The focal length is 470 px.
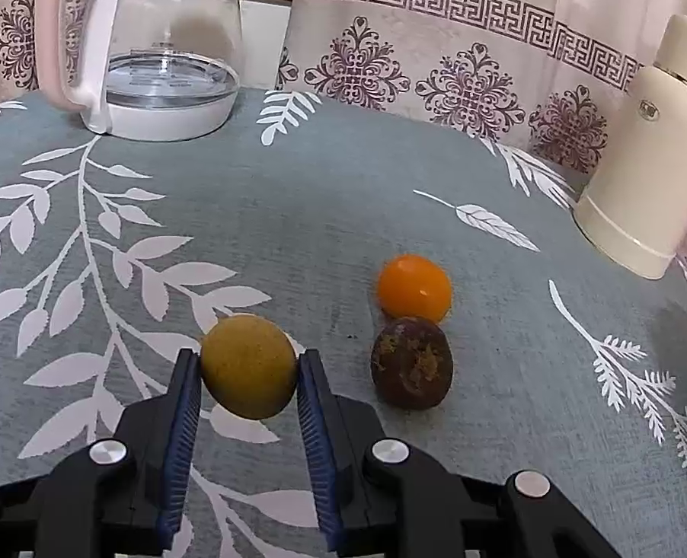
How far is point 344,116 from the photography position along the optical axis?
469mm

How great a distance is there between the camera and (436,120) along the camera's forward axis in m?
0.583

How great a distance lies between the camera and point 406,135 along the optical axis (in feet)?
1.555

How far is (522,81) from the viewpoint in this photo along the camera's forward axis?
53.0 centimetres

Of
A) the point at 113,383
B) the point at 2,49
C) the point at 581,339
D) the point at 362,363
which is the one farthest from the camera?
the point at 2,49

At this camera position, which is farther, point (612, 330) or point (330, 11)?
point (330, 11)

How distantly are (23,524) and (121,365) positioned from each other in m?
0.132

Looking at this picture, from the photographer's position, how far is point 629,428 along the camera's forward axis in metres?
0.231

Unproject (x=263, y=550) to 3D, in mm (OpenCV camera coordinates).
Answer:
(-23, 94, 141)

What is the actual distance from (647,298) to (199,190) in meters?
0.385

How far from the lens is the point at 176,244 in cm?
25.0

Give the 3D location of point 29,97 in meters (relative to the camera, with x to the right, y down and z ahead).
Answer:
(-0.297, -0.176, 0.353)

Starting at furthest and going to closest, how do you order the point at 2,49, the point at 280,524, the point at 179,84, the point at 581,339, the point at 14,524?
the point at 2,49
the point at 179,84
the point at 581,339
the point at 280,524
the point at 14,524

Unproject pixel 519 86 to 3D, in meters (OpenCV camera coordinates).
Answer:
(0.234, -0.235, 0.534)

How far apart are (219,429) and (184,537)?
0.048 m

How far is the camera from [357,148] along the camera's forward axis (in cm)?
41.4

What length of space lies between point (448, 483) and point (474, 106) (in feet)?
1.875

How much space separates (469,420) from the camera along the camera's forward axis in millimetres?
213

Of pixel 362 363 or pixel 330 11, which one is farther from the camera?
pixel 330 11

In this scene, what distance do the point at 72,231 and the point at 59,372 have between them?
102 millimetres

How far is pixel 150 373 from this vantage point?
0.599 feet

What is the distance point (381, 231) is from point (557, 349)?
0.461ft

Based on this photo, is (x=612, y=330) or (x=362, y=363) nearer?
(x=362, y=363)
